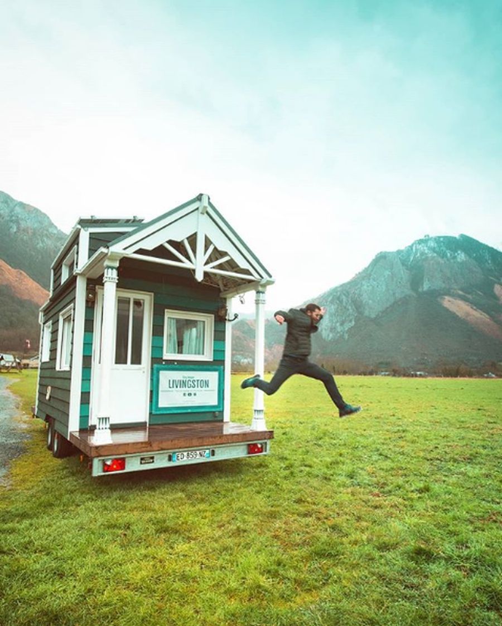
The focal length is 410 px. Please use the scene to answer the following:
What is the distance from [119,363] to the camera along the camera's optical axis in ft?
24.4

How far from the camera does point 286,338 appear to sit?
5.16 meters

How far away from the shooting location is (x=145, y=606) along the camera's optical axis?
2906mm

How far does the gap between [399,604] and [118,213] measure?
9387 mm

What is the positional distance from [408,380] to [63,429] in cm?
3593

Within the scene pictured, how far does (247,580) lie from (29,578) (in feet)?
5.75

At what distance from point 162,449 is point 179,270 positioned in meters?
3.64

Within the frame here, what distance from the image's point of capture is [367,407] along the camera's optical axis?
16312mm

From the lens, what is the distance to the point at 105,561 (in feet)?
11.7

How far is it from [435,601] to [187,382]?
571cm

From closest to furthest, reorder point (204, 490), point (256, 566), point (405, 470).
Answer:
point (256, 566) < point (204, 490) < point (405, 470)

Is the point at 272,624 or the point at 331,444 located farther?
the point at 331,444

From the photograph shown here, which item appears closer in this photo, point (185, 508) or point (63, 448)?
point (185, 508)

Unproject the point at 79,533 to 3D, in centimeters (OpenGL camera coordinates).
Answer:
(-175, -225, -417)

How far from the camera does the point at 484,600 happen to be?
3.02 metres

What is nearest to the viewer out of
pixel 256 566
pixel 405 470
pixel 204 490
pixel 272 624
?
pixel 272 624

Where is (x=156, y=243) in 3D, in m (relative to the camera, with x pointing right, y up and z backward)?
(-1.51, 1.11, -6.52)

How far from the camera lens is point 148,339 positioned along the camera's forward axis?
7.67m

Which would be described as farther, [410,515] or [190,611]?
[410,515]

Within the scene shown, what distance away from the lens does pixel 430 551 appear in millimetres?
3807

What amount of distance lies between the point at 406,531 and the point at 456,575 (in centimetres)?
94

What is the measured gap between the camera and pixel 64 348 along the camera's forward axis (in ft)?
28.9

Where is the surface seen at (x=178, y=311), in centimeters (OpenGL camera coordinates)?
(-143, 4, -808)
